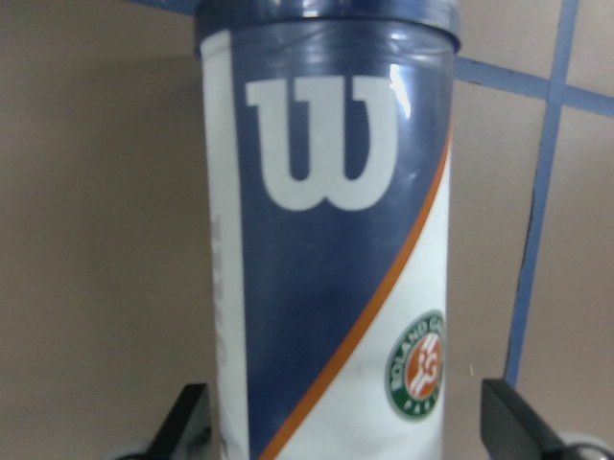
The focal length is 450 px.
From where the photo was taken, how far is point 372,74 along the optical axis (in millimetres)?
99

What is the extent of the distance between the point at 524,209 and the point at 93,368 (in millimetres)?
202

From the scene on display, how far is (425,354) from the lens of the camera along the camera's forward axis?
0.385 ft

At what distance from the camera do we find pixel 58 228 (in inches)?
5.98

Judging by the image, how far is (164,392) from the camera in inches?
6.74

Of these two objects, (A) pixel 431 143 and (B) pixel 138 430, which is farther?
(B) pixel 138 430

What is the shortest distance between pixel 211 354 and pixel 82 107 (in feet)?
0.331

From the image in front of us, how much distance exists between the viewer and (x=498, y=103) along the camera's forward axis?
206 mm

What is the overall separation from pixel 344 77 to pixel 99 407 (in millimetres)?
146

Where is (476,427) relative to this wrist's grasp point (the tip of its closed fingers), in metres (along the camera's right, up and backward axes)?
(0.073, -0.042, -0.065)

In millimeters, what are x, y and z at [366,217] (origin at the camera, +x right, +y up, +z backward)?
(13, 3, -104)

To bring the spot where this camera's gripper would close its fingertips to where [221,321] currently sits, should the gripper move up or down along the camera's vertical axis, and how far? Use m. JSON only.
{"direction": "up", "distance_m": 0.034}

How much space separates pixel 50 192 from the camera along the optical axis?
15.0 cm

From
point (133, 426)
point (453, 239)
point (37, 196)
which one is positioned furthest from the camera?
point (453, 239)

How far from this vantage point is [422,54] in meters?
0.105

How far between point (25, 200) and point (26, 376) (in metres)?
0.061

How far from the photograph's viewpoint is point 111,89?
0.498ft

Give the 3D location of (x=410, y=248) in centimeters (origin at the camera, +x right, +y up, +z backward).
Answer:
(2.5, -0.4, -11.0)

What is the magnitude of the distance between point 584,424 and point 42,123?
30.5 cm

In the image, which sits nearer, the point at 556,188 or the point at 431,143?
the point at 431,143

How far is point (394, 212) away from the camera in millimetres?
106

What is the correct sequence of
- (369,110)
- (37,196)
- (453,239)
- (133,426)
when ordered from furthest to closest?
(453,239) > (133,426) > (37,196) > (369,110)

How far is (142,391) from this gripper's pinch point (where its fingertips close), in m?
0.075

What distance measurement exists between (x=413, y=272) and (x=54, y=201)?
0.395 feet

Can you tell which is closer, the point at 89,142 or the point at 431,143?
the point at 431,143

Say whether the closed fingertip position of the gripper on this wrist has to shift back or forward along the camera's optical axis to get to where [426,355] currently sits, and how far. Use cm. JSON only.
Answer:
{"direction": "back", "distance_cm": 4.3}

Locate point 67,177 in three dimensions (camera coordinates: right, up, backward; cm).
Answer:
(-8.2, 1.8, -15.1)
